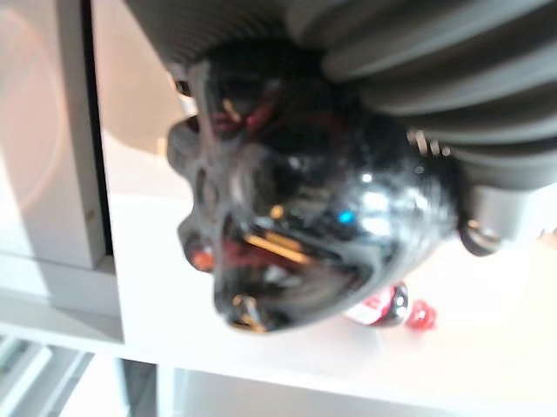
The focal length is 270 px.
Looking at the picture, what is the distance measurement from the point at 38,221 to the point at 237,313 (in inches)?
7.65

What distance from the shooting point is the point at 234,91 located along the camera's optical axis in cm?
6.4

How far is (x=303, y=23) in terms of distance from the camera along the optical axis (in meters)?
0.056

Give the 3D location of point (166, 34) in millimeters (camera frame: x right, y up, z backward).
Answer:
(-29, 47, -68)

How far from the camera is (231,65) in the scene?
0.064 meters

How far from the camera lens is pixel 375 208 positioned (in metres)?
0.066

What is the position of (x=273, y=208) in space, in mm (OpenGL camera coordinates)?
(-2, 3, -62)

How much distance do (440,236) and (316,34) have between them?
0.202 feet

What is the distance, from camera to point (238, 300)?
0.069 metres

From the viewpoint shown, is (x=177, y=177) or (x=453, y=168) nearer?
(x=453, y=168)

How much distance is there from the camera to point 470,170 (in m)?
0.067

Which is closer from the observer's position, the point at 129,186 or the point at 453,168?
the point at 453,168

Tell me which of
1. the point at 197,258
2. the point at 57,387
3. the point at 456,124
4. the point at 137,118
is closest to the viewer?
the point at 456,124

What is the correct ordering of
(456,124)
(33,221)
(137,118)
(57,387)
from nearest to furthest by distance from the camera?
(456,124) < (137,118) < (33,221) < (57,387)

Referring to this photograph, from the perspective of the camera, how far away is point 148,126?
135 millimetres

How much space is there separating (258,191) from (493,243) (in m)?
0.067

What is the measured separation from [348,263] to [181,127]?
0.066 m

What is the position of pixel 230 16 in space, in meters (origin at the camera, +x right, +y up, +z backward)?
(-0.012, 0.046, -0.061)

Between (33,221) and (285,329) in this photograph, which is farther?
(33,221)

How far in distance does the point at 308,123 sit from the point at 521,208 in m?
0.057

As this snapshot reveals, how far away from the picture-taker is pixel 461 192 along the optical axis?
74mm

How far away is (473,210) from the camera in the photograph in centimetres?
7.4

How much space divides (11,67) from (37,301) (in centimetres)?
16.7
